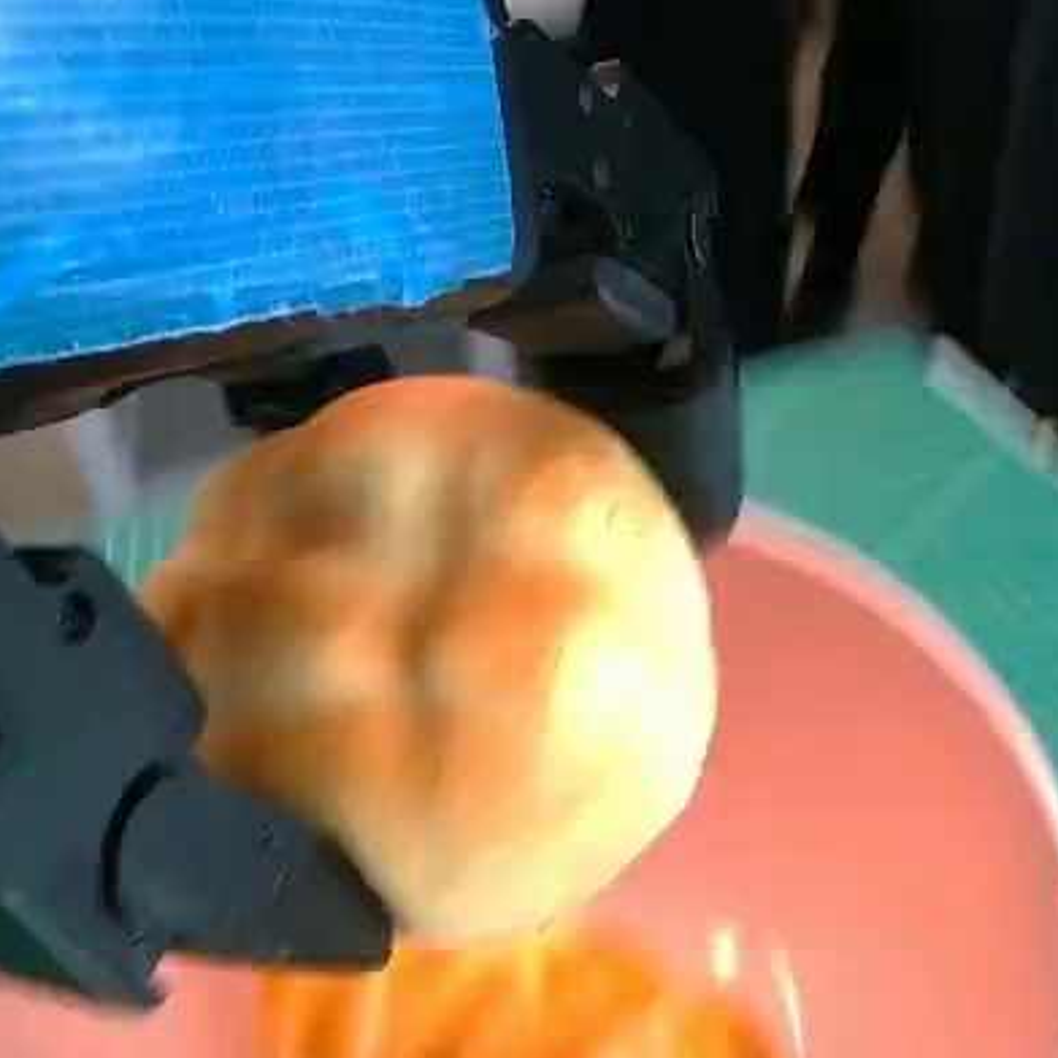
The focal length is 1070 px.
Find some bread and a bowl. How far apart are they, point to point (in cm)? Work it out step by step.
Bread: at (561, 1029), depth ≈ 20.0 cm
Bowl: at (869, 867), depth ≈ 22.6 cm
Gap across the image ≈ 7.1 cm
Depth gap = 22.6 - 20.0 = 2.6 cm
Distance = √(gap across the image² + depth gap²) = √(7.1² + 2.6²) = 7.6 cm
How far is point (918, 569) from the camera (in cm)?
38.3
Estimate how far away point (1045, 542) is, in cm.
38.7
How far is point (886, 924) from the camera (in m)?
0.219
